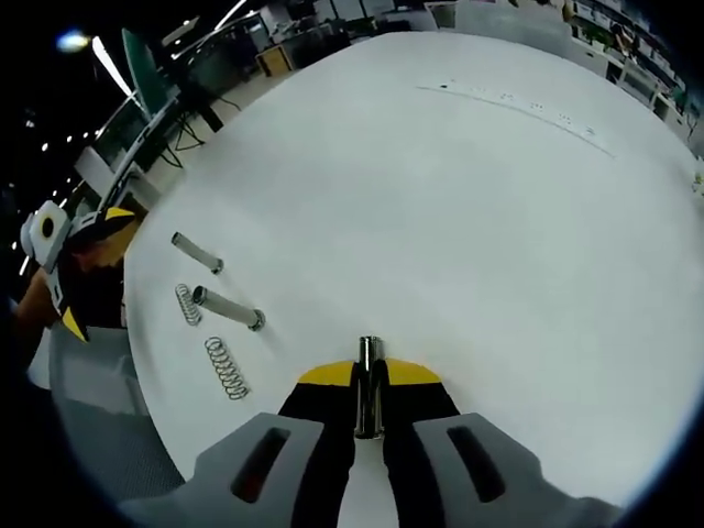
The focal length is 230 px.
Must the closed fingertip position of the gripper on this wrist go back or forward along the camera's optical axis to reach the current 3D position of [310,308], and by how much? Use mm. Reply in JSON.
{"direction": "forward", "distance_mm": 26}

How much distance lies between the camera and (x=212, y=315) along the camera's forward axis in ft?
0.570

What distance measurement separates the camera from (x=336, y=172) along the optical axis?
210 mm

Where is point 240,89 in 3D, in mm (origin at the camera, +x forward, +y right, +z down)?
(3628, -2701, -3799)

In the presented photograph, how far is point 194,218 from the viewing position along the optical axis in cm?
26.5

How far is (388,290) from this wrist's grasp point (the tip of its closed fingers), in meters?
0.048

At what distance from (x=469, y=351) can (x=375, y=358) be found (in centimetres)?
5.3

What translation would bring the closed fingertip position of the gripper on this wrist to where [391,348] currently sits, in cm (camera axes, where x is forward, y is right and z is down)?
(0.0, 1.3, -1.1)

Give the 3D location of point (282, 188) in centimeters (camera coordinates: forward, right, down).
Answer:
(22.4, -8.2, -7.4)

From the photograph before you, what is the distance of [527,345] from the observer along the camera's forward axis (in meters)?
0.102

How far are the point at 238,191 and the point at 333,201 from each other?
14.6 cm

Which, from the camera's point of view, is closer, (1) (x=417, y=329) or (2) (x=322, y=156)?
(1) (x=417, y=329)

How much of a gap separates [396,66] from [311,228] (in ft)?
1.329

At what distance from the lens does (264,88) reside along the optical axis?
315.1 centimetres

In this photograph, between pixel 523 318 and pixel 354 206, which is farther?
pixel 354 206

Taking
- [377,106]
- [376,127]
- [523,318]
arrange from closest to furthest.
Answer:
[523,318], [376,127], [377,106]

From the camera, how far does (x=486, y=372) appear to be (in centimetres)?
10.3

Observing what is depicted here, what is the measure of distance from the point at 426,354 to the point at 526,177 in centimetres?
16.3

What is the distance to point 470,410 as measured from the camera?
9.6cm

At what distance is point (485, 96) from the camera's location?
0.731 ft

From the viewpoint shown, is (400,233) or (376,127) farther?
(376,127)

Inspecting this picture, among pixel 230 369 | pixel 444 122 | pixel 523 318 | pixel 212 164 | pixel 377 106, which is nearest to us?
pixel 523 318

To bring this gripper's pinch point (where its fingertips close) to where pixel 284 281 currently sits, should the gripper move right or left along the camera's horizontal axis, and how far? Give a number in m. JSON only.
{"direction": "left", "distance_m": 0.062}

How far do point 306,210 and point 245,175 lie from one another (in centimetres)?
14.2

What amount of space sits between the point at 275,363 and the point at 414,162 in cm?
19.4

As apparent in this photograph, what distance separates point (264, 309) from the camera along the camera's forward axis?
161mm

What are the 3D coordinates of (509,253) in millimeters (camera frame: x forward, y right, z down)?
(130, 96, -4)
